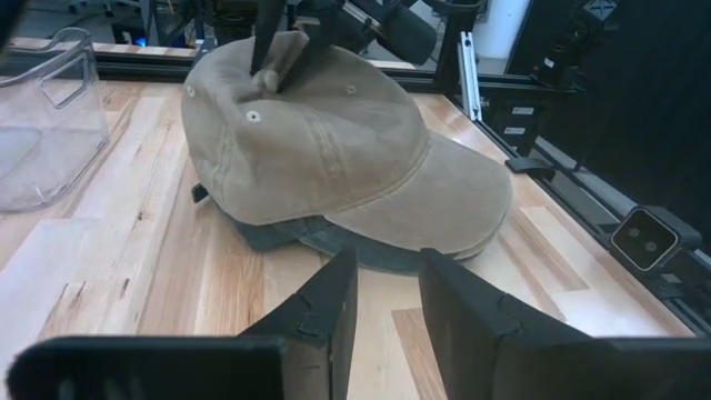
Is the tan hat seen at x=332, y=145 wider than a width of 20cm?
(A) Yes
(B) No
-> (B)
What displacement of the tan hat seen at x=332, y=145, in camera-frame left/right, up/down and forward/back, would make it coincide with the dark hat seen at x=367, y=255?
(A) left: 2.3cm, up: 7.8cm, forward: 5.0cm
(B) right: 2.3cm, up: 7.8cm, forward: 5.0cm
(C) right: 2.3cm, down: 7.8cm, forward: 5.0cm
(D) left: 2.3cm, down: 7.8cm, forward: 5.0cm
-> (C)
